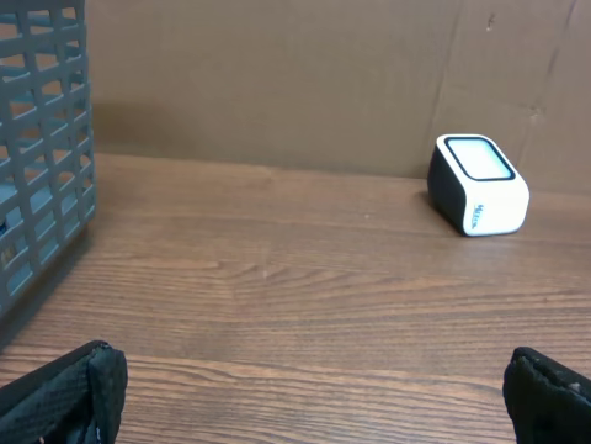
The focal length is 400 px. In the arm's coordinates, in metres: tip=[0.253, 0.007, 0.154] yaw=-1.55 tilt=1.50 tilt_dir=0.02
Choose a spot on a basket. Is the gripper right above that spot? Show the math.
Basket: at (27, 185)
Going straight down, the gripper lands: below the image
Offset right in the image ≈ -0.193 m
Offset up in the image ≈ 0.184 m
Image right, in the arm's axes = (cos(yaw), sin(yaw)) = (cos(-1.55), sin(-1.55)) = (0.021, -1.000)
Image up, in the arm's axes = (-sin(yaw), cos(yaw)) = (1.000, 0.021)
Move = offset right × image right + offset up × image up = -0.193 × (0.021, -1.000) + 0.184 × (1.000, 0.021) = (0.180, 0.197) m
Target = tip + move = (0.253, 0.007) + (0.180, 0.197) = (0.433, 0.204) m
Length of the move = √(0.180² + 0.197²) = 0.267 m
Lined up (within 0.02 m)? 0.267 ≥ 0.02, so no
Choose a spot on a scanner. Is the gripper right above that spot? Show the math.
Scanner: at (478, 185)
Going straight down, the gripper lands: below the image
Offset right in the image ≈ 0.202 m
Offset up in the image ≈ 0.360 m
Image right, in the arm's axes = (cos(yaw), sin(yaw)) = (cos(-1.55), sin(-1.55)) = (0.021, -1.000)
Image up, in the arm's axes = (-sin(yaw), cos(yaw)) = (1.000, 0.021)
Move = offset right × image right + offset up × image up = 0.202 × (0.021, -1.000) + 0.360 × (1.000, 0.021) = (0.364, -0.194) m
Target = tip + move = (0.253, 0.007) + (0.364, -0.194) = (0.617, -0.187) m
Length of the move = √(0.364² + (-0.194)²) = 0.412 m
Lined up (within 0.02 m)? 0.412 ≥ 0.02, so no
